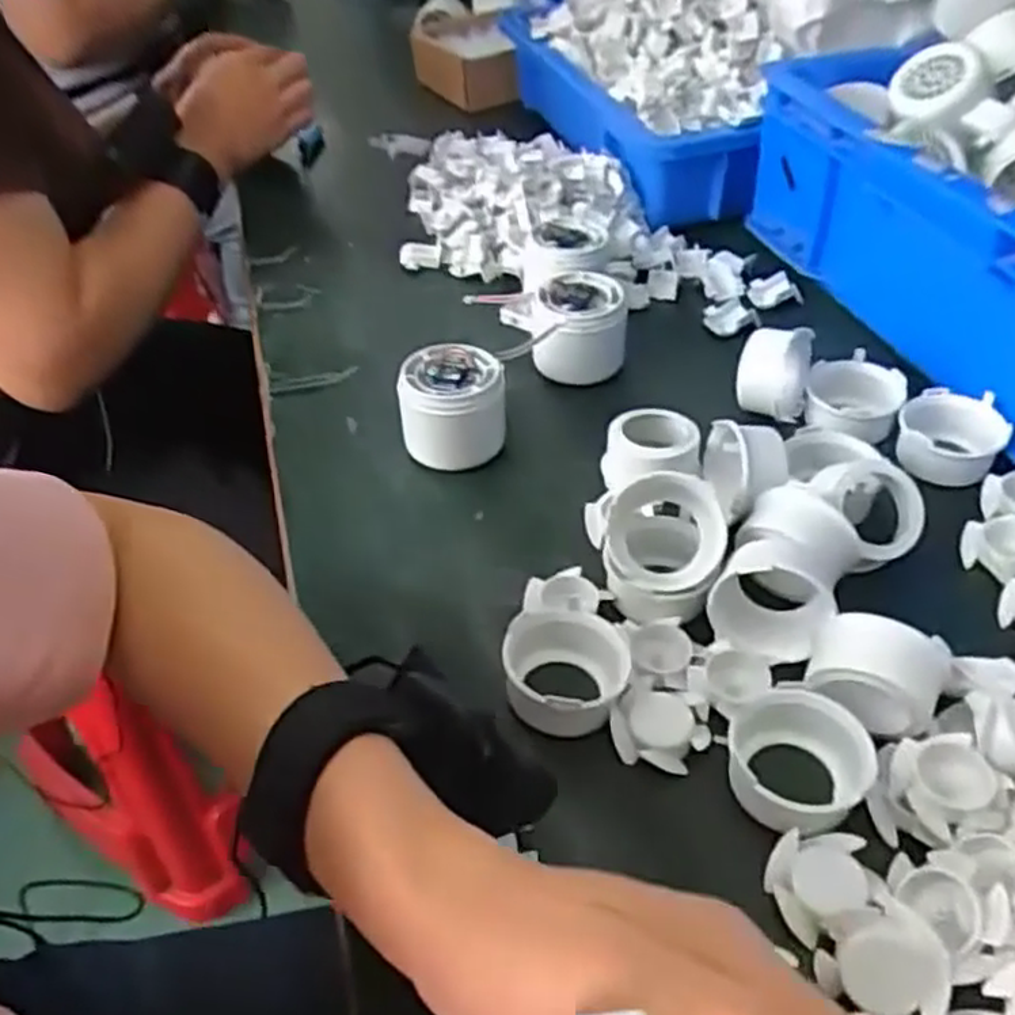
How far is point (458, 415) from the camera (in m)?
0.485
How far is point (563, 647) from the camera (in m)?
0.373
